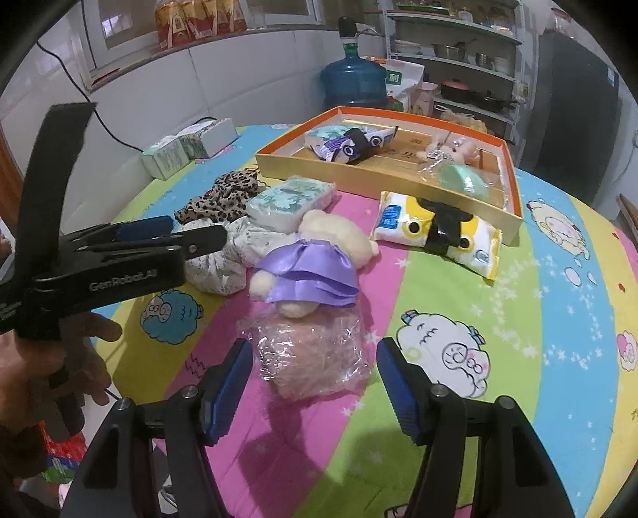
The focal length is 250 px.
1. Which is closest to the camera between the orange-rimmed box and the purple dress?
The purple dress
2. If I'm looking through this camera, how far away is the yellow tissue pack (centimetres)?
Approx. 15.9 cm
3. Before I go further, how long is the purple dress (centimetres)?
Approx. 5.5 cm
